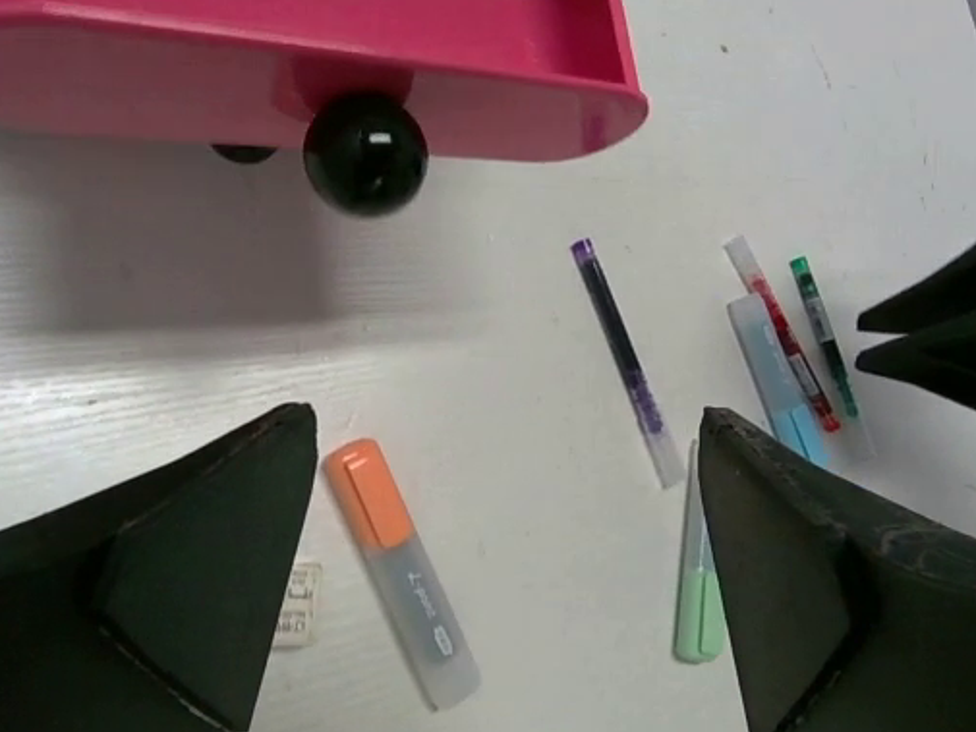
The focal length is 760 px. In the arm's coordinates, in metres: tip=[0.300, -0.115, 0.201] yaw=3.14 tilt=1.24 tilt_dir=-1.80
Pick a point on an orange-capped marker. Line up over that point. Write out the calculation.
Orange-capped marker: pixel (358, 474)
Going straight down, the gripper lands at: (261, 494)
Gap right in the image ≈ 0.035 m
Gap up in the image ≈ 0.009 m
Image right, in the arm's axes = (cos(yaw), sin(yaw)) = (cos(3.14), sin(3.14)) = (-1.000, 0.002)
Image up, in the arm's axes = (-sin(yaw), cos(yaw)) = (-0.002, -1.000)
Move = gap right · image right + gap up · image up = 0.035 · (-1.000, 0.002) + 0.009 · (-0.002, -1.000) = (-0.035, -0.009) m
New position = tip + move = (0.300, -0.115) + (-0.035, -0.009) = (0.265, -0.124) m
Length of the move = √((-0.035)² + (-0.009)²) = 0.036 m
Already lined up (within 0.02 m)? 0.036 ≥ 0.02, so no
